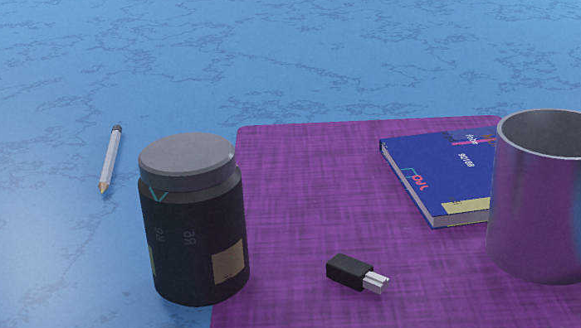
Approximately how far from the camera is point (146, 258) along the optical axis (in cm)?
55.3

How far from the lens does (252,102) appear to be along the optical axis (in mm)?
830

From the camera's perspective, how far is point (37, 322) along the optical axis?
49.0 cm

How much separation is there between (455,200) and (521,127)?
0.287 ft

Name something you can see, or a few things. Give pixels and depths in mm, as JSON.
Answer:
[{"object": "pencil", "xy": [109, 158], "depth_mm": 691}, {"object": "mug", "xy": [553, 194], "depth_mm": 465}, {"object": "plug", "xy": [355, 274], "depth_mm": 496}, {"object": "jar", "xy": [194, 218], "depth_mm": 455}]

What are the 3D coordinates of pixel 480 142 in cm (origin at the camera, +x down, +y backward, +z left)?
(-2.0, -67.6, -18.2)

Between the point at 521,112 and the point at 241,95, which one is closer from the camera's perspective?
the point at 521,112

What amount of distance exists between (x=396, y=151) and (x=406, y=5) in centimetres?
58.1

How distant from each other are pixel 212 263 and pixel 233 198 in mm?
47

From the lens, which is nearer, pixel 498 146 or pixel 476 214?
pixel 498 146

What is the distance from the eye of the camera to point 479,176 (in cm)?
61.6

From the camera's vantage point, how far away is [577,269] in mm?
490

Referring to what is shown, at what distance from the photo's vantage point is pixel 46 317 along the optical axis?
49.4 centimetres

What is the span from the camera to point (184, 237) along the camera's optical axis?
1.514ft

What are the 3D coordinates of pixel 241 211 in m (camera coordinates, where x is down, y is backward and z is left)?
(0.032, -0.484, 0.033)

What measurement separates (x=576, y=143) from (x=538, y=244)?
92 mm

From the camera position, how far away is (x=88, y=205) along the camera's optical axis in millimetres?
631

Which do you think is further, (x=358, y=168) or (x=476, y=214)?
(x=358, y=168)
